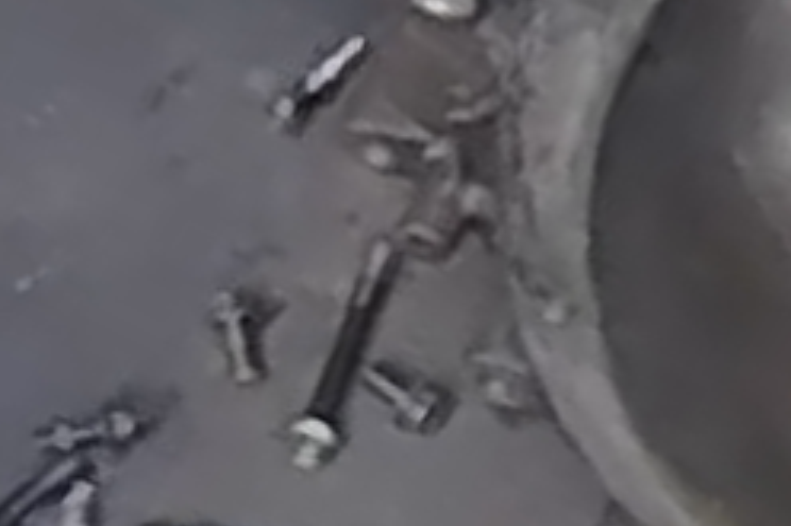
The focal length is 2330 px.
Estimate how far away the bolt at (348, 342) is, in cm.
92.1
